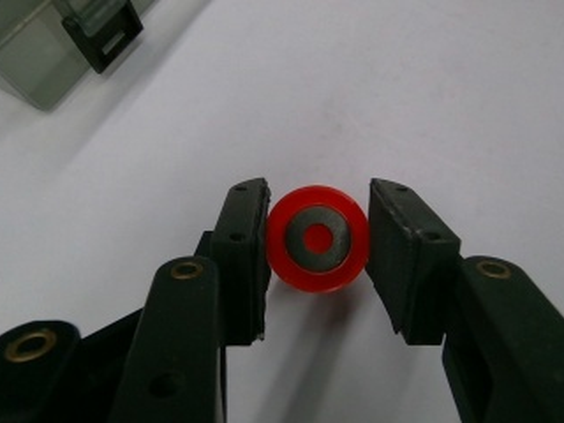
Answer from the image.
### Find the real distance, not the image one, between the point at x=474, y=247 and the small round red plastic wheel at x=318, y=238. In mm, please.
62

### Let me know the depth of the small round red plastic wheel at x=318, y=238. In mm, please.
94

### Please compute the straight-line distance between the point at x=111, y=196 and the point at x=252, y=385. In mm, please.
80

### The point at x=163, y=163 — depth, in mm?
141

### Straight-line distance, the point at x=513, y=133 to the point at x=355, y=184, in mm?
63

